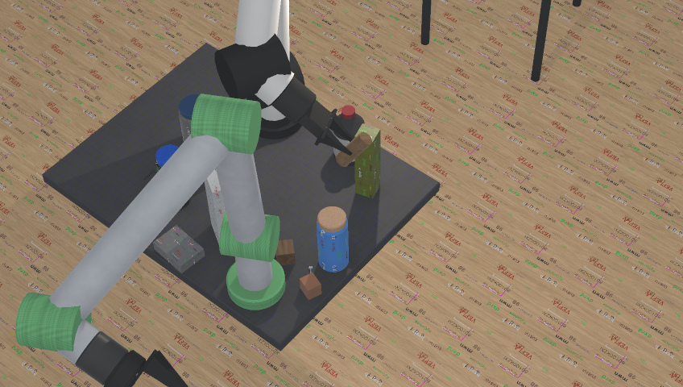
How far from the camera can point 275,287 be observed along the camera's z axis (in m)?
2.515

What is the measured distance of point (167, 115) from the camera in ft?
9.396

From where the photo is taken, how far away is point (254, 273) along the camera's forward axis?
246.3 centimetres

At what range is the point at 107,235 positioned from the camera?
6.825ft

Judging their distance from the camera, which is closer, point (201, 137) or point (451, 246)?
point (201, 137)

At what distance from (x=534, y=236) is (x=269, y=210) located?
1.101m

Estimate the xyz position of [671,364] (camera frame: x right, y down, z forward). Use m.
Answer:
(0.865, 0.447, 3.256)

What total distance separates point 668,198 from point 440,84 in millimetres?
790

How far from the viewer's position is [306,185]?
2725mm

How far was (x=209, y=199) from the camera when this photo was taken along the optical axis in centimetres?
256.0

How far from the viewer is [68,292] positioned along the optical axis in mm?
2068

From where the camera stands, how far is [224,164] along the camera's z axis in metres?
2.151

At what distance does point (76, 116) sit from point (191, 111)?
1272mm

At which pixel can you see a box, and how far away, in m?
(368, 164), 2.612 m

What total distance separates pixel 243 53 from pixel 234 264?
1.534 ft

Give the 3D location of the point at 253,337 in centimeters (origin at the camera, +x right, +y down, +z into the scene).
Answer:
(-23.7, 38.6, 333.4)

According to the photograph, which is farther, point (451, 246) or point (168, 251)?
point (451, 246)

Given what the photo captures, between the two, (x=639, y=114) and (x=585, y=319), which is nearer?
(x=585, y=319)

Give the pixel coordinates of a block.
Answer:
(310, 285)
